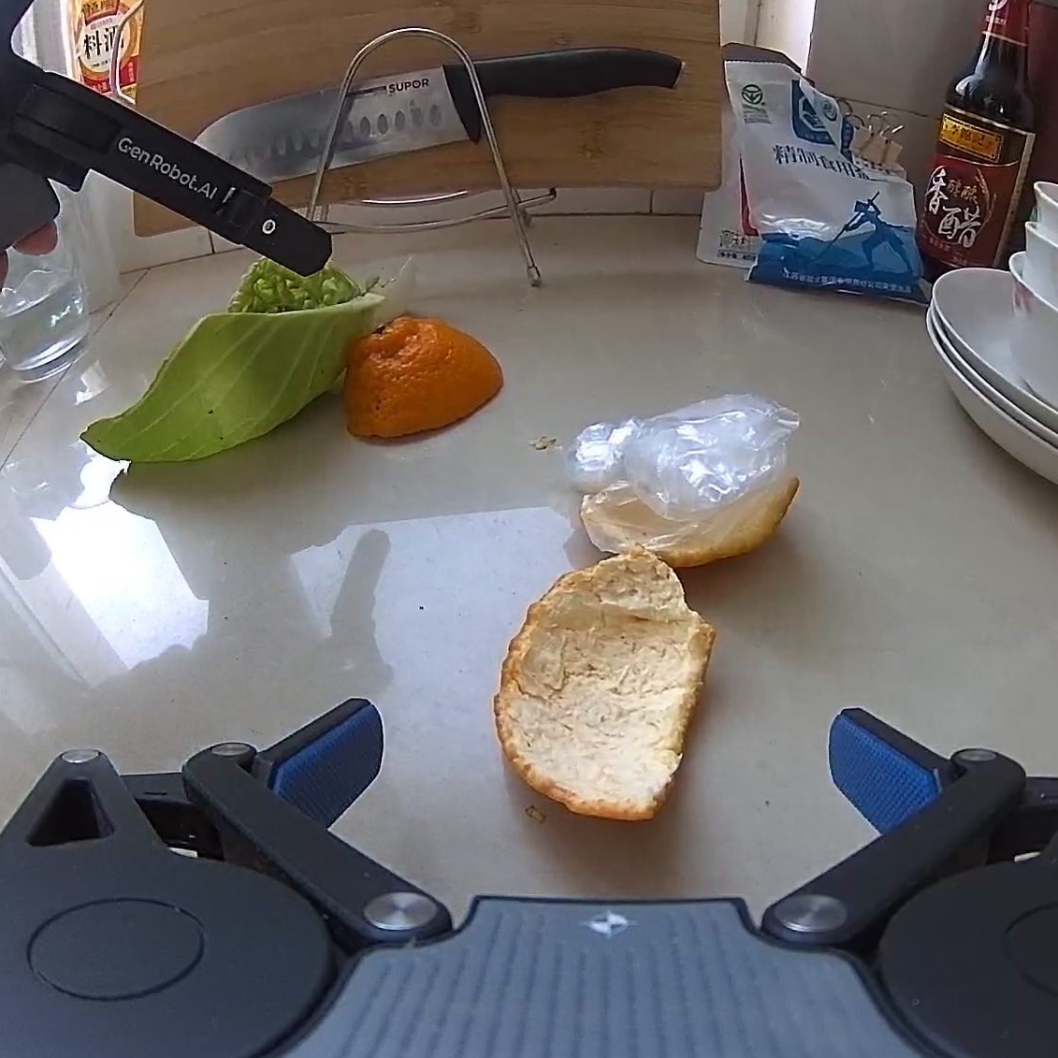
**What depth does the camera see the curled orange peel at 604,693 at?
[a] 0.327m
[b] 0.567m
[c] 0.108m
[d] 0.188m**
d

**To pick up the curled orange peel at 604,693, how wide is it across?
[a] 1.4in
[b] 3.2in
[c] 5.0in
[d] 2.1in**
d

